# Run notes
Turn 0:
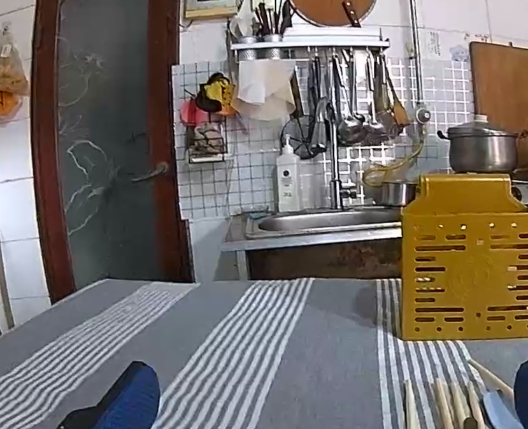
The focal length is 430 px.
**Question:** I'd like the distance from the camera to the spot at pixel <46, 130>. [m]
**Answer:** 1.60 metres

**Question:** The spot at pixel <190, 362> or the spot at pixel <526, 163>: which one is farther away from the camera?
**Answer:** The spot at pixel <526, 163>

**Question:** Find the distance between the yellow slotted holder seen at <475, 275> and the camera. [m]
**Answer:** 0.38 metres

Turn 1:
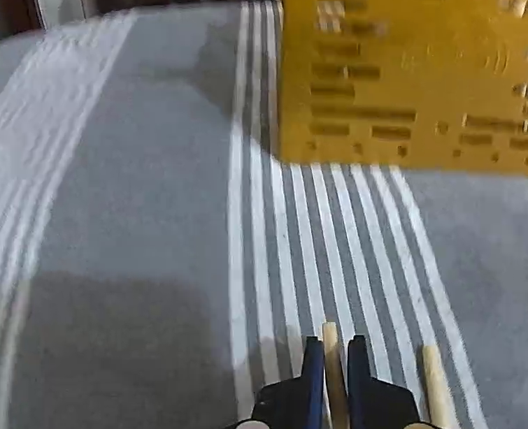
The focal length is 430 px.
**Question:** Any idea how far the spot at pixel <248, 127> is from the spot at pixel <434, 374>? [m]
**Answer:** 0.16 metres

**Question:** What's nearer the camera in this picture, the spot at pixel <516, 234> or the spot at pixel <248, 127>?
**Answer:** The spot at pixel <516, 234>

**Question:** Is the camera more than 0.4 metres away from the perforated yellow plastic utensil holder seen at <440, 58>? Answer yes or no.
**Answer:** No

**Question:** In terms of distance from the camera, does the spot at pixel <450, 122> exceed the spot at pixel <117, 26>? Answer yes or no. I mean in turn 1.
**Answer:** No

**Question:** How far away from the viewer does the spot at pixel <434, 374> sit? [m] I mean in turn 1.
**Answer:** 0.14 metres

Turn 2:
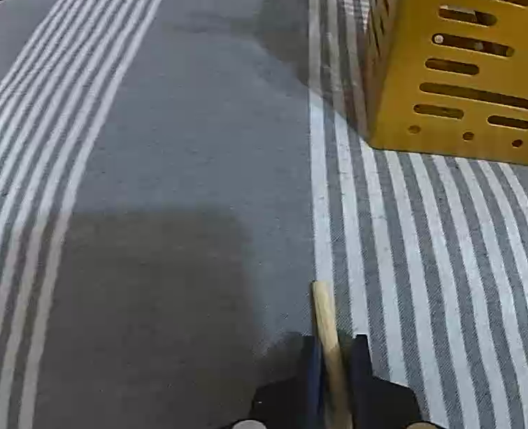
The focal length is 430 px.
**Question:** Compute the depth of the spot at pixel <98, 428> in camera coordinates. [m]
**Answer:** 0.11 metres

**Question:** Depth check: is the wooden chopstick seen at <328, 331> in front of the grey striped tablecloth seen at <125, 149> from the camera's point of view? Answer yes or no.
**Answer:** Yes

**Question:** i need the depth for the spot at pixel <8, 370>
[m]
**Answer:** 0.12 metres

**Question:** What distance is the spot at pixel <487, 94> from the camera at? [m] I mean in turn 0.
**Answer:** 1.60 metres

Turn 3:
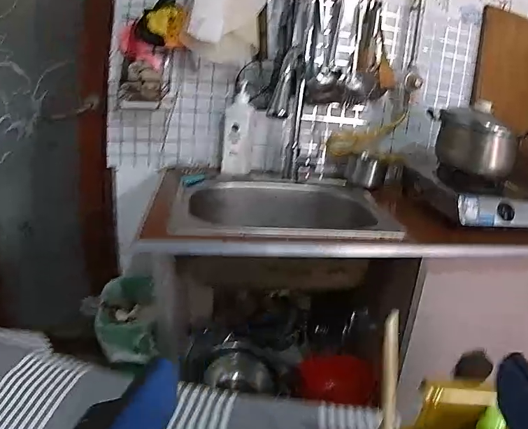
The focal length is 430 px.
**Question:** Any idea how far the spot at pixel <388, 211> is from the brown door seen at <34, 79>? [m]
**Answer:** 1.18 metres

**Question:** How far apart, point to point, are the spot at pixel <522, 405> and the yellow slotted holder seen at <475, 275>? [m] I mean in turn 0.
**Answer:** 0.32 metres

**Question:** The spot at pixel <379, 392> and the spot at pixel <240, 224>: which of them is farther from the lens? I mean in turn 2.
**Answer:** The spot at pixel <240, 224>

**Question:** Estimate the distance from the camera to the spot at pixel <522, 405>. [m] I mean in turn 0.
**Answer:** 0.09 metres

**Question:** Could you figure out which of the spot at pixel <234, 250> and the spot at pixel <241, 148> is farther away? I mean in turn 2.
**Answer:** The spot at pixel <241, 148>

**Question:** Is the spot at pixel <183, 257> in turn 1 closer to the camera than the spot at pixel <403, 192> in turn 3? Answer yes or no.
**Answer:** Yes

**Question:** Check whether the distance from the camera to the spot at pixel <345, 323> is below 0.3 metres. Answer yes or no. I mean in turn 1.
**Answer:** Yes

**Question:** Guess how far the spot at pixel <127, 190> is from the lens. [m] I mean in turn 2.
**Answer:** 0.16 metres

